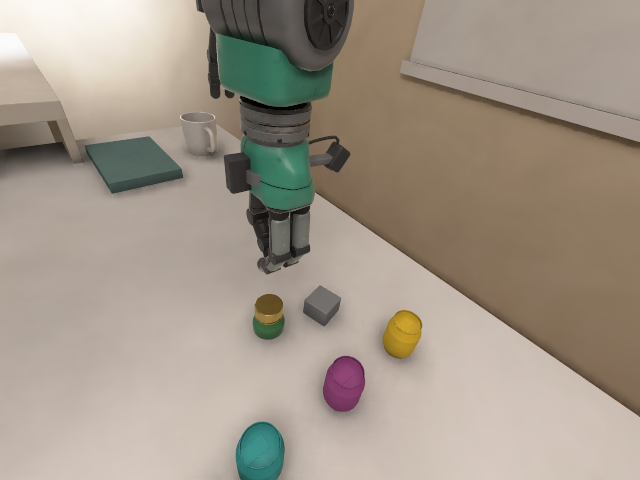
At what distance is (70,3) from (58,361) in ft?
5.405

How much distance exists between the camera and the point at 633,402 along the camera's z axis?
44.41 inches

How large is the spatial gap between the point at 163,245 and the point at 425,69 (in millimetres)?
1228

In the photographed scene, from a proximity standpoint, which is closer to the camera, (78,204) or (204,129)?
(78,204)

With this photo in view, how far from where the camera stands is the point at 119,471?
0.290m

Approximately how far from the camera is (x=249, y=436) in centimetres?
27.5

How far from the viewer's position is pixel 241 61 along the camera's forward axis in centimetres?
21.0

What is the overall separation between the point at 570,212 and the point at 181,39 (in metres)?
1.951

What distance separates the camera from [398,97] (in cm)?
142.3

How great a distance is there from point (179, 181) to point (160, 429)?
1.773ft

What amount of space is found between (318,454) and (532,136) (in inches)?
48.22

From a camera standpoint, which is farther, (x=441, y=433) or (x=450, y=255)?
(x=450, y=255)

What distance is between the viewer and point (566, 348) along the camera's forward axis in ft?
4.070

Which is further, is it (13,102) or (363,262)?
(13,102)

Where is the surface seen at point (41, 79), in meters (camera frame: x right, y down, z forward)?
(-0.676, -0.389, 0.743)

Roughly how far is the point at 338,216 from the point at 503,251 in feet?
3.191

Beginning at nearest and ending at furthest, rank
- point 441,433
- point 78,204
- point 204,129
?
point 441,433, point 78,204, point 204,129

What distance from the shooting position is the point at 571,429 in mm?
368

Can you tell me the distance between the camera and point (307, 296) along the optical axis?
48.5 cm

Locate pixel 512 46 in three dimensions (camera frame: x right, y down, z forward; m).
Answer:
(0.641, -0.644, 1.020)

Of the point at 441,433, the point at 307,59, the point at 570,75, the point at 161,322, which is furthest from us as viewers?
the point at 570,75

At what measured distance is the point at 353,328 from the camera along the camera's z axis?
1.466ft

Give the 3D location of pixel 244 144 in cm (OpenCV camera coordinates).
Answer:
(-6.5, -8.2, 26.3)
